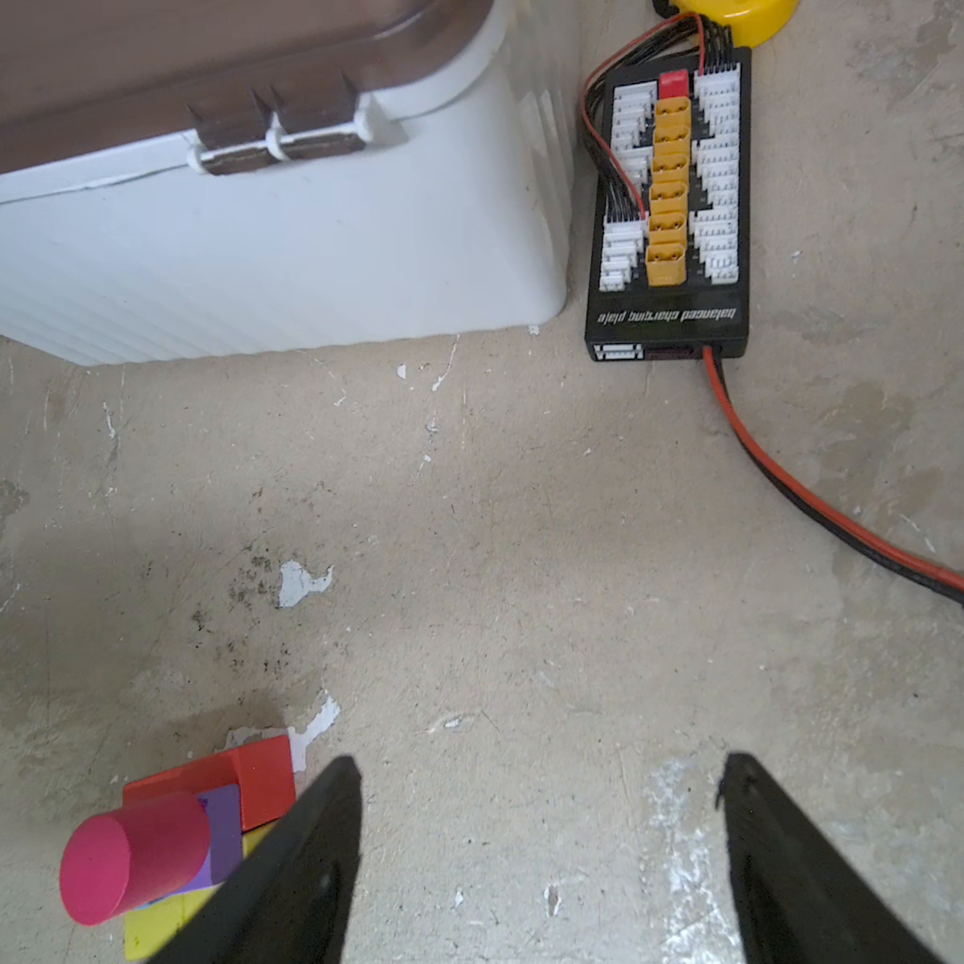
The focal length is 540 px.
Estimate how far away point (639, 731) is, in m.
0.209
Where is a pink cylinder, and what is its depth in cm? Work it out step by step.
Position in the image: (135, 851)
Opposite edges: (114, 811), (152, 899)
Span in pixels = sqrt((152 - 114)^2 + (899 - 811)^2) = 96 px
Real span: about 3.0 cm
Distance from the camera = focal length * real span / span in pixels = 540 * 3.0 / 96 = 16.9 cm
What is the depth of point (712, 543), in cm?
21.8
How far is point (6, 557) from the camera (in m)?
0.323
